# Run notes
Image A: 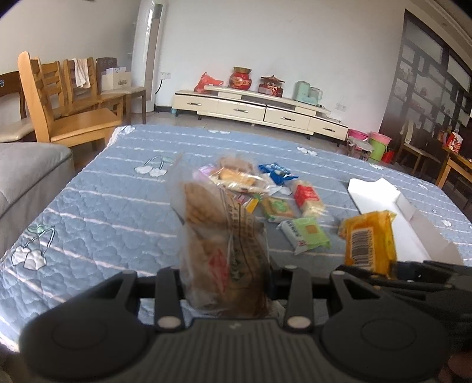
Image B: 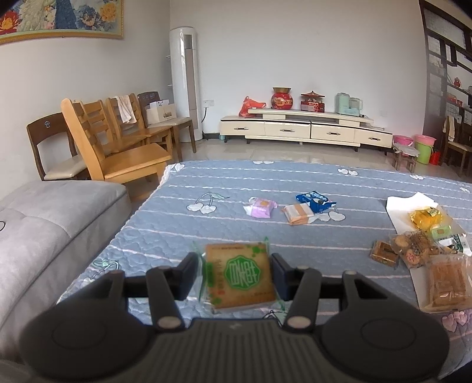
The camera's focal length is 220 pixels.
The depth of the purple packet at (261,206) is thirty-nine centimetres.
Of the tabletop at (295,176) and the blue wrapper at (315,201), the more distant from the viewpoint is the tabletop.
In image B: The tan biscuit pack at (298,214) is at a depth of thirty-seven centimetres.
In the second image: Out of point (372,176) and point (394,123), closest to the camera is point (372,176).
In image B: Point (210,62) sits two hundred twenty centimetres from the camera.
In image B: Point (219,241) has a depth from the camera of thirty-five centimetres.
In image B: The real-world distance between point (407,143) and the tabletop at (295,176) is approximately two hundred forty-four centimetres.
